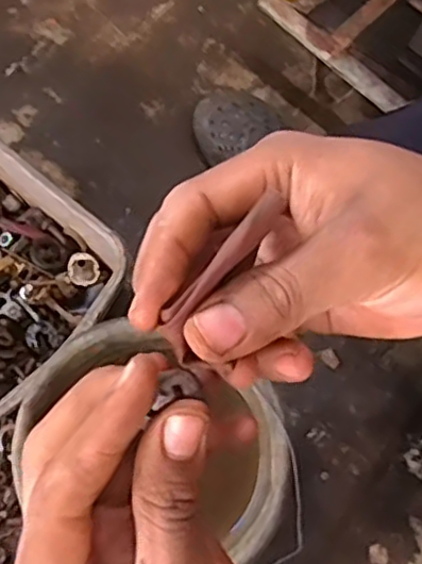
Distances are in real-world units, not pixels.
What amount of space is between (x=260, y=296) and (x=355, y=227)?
0.121 ft

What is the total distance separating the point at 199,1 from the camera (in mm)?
968

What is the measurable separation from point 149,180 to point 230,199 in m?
0.68

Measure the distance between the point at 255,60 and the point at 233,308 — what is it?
800 millimetres

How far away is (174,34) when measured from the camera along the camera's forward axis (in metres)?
0.96

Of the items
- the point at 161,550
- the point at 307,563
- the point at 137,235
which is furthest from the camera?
the point at 137,235

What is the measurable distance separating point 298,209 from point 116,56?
796 millimetres

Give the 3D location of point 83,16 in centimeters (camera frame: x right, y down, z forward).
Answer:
(-19.2, -39.9, 97.0)

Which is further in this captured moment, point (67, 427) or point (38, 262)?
point (38, 262)

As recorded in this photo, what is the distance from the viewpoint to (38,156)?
0.91 metres

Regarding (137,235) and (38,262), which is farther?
(137,235)

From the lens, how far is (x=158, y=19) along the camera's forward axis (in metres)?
0.96

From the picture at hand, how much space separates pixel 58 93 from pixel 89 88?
0.146 ft

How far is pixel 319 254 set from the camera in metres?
0.21

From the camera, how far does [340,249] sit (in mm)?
208

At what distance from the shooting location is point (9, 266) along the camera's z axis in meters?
0.79

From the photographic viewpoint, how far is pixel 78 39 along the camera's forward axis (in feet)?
3.15

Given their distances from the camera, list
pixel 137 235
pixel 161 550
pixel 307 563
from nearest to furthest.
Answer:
pixel 161 550 → pixel 307 563 → pixel 137 235

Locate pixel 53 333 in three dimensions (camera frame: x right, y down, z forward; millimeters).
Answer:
(-182, 57, 790)

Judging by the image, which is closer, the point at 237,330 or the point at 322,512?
the point at 237,330

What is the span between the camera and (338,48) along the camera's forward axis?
78.1 cm

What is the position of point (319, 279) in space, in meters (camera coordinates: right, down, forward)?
(0.033, -0.002, 0.209)

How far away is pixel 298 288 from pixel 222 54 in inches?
31.84
